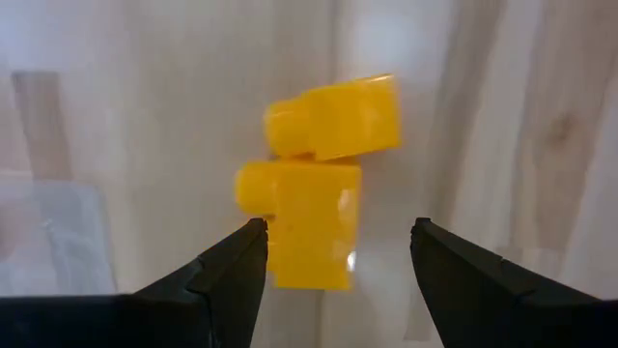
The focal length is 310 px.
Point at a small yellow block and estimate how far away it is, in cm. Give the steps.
Pixel: (335, 124)
Edges: (267, 135), (398, 108)
Apparent size = √((398 − 267)² + (135 − 108)²) = 134 px
Actual size ≈ 5.9 cm
Depth = focal length × actual size / apparent size = 310 × 5.9 / 134 = 13.6 cm
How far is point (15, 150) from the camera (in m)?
0.170
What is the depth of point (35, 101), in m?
0.163
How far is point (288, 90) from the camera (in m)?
0.159
